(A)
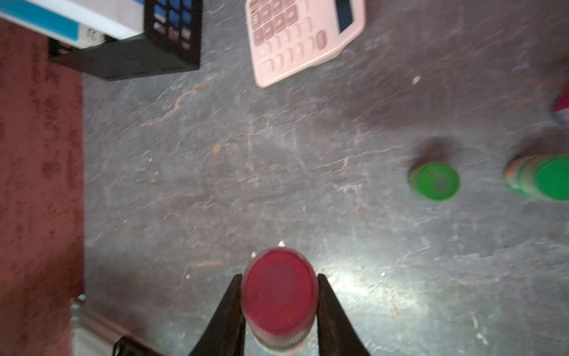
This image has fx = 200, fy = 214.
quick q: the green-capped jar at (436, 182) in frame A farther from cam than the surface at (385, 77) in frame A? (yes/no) No.
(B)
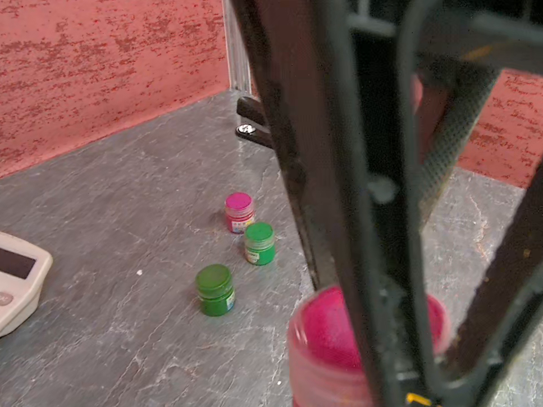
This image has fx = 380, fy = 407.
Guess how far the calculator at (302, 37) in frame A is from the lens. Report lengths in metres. 0.232 m.
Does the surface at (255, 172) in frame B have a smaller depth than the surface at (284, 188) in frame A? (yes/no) No.
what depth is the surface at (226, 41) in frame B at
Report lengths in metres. 0.877 m.
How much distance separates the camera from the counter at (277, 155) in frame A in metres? 0.274 m.
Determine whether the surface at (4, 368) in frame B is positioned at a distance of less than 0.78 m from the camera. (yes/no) Yes.
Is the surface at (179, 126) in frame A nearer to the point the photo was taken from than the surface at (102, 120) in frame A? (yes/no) Yes.
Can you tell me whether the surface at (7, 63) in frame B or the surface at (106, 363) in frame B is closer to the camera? The surface at (106, 363) in frame B.
